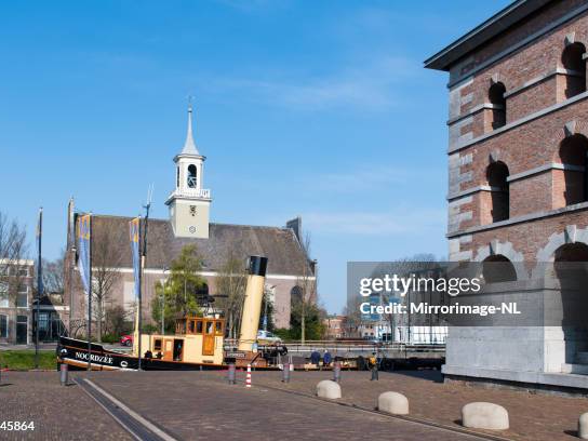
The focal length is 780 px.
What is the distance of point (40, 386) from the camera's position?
87.2 ft

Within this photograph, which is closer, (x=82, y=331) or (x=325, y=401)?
(x=325, y=401)

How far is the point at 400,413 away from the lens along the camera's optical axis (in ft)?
60.1

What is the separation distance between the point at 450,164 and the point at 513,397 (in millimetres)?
10126

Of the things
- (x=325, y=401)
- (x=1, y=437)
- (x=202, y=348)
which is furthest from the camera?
(x=202, y=348)

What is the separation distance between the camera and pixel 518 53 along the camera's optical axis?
26.7m

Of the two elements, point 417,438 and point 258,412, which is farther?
point 258,412

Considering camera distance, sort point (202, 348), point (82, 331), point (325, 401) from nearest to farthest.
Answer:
point (325, 401)
point (202, 348)
point (82, 331)

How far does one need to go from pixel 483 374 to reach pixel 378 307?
16.8 ft

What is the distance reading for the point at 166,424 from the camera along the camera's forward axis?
1597 cm

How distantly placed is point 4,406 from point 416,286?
81.3ft

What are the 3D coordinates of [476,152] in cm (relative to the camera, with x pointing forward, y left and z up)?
(2862, -663, 246)

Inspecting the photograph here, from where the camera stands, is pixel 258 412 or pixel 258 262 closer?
pixel 258 412

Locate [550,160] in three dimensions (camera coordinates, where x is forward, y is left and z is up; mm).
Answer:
(24661, -8043, 1879)

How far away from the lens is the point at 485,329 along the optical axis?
26.6 meters

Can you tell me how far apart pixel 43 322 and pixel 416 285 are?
49.9 m

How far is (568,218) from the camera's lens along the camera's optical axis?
23553 mm

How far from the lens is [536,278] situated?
80.9 feet

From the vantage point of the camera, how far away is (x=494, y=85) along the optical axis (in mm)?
28248

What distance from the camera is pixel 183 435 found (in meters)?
14.3

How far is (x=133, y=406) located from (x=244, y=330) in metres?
23.8

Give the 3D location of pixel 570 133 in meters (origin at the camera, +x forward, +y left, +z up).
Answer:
(23.91, -8.39, 2.64)

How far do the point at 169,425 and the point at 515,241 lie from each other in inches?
572
